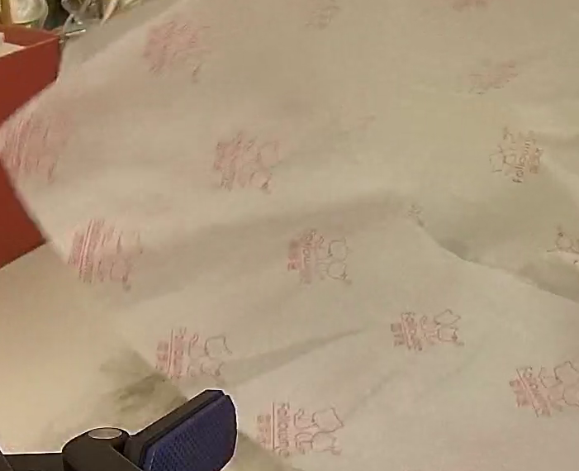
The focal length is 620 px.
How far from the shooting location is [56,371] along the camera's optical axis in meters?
0.25

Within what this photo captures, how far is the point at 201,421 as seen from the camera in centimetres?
11.9

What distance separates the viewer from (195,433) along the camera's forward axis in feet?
0.38

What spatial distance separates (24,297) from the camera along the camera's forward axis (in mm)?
293

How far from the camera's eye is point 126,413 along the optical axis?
0.734 feet

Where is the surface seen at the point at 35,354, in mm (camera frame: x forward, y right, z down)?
(256, -115, 51)

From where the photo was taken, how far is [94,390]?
0.773 ft

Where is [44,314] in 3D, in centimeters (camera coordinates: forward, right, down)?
(27.9, -11.9, 3.6)

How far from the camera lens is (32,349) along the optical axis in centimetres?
25.9

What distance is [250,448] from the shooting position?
0.673 ft

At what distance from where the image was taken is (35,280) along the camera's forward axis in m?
0.30
